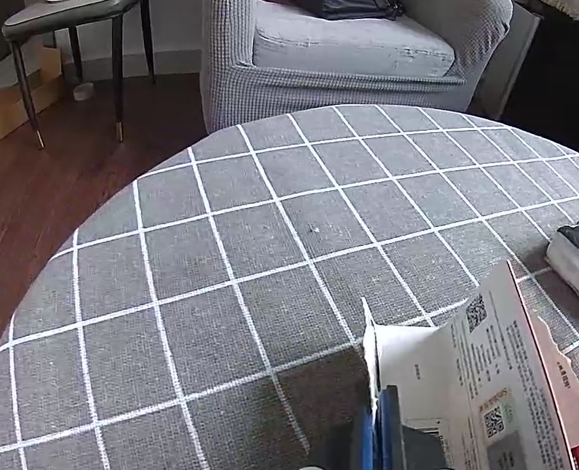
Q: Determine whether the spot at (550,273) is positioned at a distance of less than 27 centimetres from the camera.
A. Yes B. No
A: A
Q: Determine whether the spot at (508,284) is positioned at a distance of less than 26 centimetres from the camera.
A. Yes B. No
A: A
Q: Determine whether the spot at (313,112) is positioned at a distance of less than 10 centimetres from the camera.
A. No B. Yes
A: A
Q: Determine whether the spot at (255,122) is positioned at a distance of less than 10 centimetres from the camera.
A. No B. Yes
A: A
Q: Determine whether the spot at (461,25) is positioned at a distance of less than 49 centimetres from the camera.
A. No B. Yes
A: A
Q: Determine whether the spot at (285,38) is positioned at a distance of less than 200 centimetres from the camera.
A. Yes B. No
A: A
